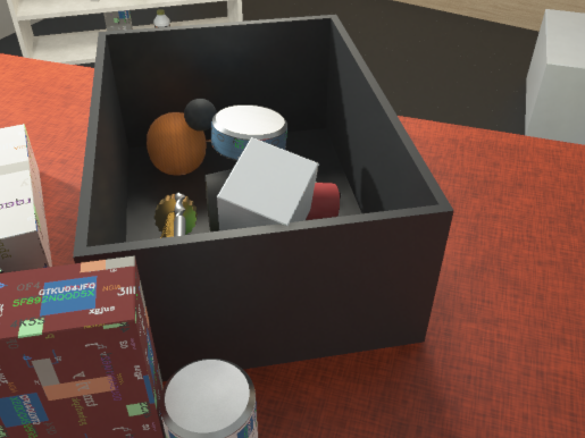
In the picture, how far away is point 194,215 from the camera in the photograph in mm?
710

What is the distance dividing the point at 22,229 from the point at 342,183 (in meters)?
0.386

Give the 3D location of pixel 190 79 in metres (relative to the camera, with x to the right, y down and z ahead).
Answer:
(-0.134, -0.183, 0.816)

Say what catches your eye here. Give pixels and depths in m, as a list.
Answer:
- can [244, 126]: 0.683 m
- box [15, 380]: 0.386 m
- ball [199, 115]: 0.746 m

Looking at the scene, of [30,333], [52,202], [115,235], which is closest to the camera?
[30,333]

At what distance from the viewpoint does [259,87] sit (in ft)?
2.767

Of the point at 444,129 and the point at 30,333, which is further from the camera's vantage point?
the point at 444,129

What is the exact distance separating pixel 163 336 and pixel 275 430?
5.02 inches

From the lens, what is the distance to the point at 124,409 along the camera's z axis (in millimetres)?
426

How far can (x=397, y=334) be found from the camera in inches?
23.75

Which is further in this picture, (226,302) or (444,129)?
(444,129)

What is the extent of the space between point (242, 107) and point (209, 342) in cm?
29.3

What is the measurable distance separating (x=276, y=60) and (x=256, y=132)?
0.188m

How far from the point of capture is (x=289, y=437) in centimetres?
54.2

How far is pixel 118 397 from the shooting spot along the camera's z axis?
1.368 ft

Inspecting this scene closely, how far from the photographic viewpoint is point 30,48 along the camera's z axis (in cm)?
248.4

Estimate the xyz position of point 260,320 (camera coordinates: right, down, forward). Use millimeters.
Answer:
(-28, 89, 553)

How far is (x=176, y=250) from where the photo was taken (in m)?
0.480
